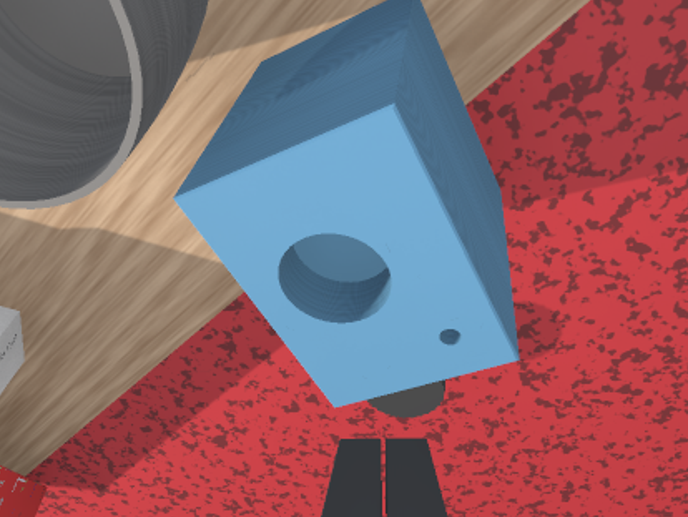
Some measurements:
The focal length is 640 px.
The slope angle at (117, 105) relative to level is 83°.
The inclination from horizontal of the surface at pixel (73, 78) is 81°.
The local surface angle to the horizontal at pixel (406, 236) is 0°.
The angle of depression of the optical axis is 52°.
